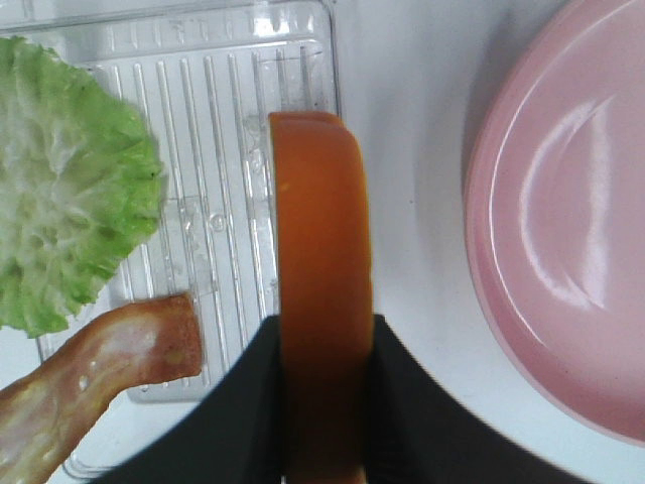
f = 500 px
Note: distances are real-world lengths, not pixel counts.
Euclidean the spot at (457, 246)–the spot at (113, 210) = 16.2 cm
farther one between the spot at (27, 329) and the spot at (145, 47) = The spot at (145, 47)
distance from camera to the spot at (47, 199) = 20.5 cm
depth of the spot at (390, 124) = 22.8 cm
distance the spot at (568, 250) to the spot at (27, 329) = 22.6 cm
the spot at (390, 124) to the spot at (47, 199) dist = 14.9 cm
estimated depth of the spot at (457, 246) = 23.6 cm
